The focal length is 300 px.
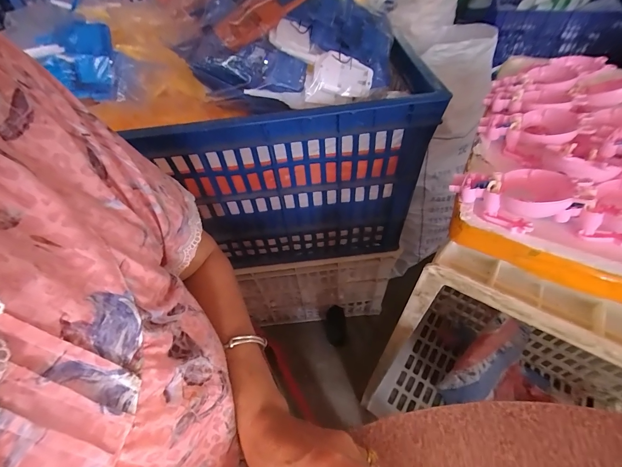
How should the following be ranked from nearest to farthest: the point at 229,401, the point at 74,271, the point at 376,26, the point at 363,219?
the point at 74,271 < the point at 229,401 < the point at 376,26 < the point at 363,219

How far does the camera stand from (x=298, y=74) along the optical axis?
1.580 ft

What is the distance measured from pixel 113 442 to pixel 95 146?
17.3cm

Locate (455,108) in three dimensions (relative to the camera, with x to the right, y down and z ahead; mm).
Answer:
(386, -335, 789)

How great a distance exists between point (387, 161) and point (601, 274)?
0.364 meters

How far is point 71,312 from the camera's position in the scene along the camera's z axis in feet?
0.483

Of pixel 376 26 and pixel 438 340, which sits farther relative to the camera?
pixel 438 340

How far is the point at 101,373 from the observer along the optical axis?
6.29 inches

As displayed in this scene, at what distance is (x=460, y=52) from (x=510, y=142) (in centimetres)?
52.8

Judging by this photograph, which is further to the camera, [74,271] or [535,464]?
[535,464]

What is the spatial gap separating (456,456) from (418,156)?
438 millimetres

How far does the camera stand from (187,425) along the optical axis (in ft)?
0.680

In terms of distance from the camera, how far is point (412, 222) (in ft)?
3.491

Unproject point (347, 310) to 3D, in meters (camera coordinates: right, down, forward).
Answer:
(0.136, 0.283, 1.084)

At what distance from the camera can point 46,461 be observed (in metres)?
0.138

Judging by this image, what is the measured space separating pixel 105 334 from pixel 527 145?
42.0 cm

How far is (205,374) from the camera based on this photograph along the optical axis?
0.227m

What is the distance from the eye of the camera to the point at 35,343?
0.134m

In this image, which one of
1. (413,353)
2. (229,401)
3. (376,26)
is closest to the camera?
(229,401)

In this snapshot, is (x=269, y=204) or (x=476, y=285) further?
(x=269, y=204)

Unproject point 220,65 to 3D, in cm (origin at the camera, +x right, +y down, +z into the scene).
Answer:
(-14.1, -26.3, 46.2)

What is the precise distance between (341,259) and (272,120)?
1.422 ft

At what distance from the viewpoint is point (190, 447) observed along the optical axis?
214 mm
